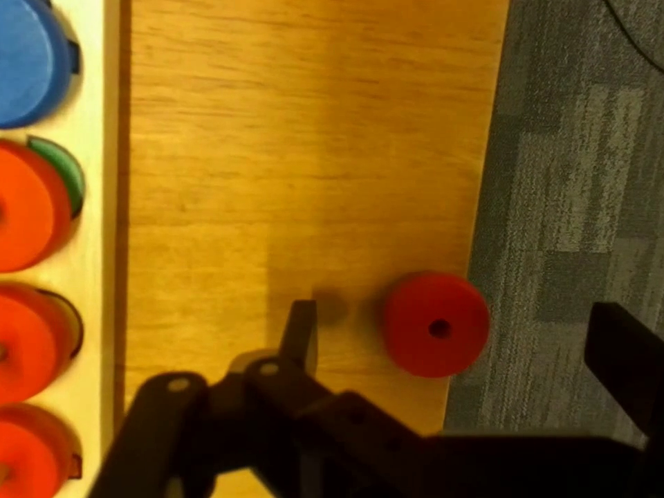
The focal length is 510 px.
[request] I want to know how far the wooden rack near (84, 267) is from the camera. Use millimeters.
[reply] 156 millimeters.
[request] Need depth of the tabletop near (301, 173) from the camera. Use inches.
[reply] 6.4 inches.
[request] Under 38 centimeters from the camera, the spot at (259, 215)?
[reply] Yes.
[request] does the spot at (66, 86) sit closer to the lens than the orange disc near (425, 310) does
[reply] Yes.
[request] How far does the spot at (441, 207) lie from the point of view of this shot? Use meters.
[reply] 0.166 meters.
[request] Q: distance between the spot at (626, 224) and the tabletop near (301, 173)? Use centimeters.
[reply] 112.8 centimeters.
